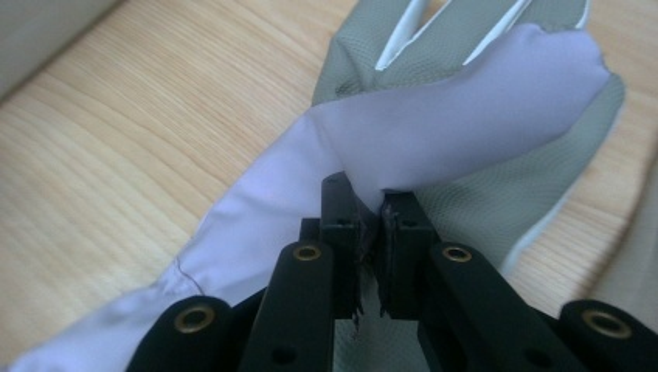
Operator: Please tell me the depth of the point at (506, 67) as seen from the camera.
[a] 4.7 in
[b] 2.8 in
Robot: [b]
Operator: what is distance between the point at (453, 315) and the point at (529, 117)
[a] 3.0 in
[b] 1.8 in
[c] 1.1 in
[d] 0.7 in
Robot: [b]
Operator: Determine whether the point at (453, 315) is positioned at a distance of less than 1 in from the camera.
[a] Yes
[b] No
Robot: [b]
